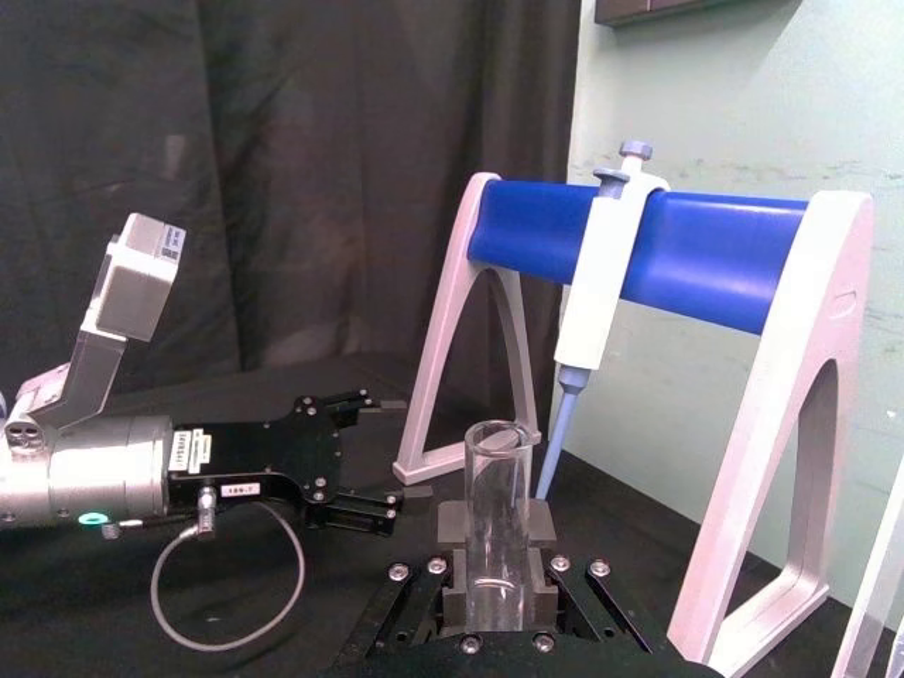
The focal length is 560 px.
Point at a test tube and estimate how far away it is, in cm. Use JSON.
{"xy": [497, 459], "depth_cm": 13.5}
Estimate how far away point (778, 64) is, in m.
0.628
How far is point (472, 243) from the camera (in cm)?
47.8
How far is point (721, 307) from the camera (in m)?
0.294
